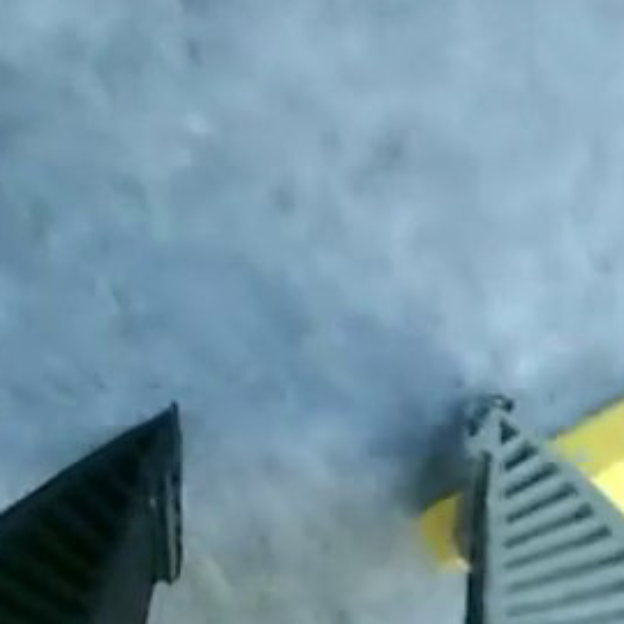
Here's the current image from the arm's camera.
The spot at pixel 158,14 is 0 millimeters above the table.
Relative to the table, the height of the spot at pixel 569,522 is 20 millimeters.
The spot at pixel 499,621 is 32 millimeters above the table.
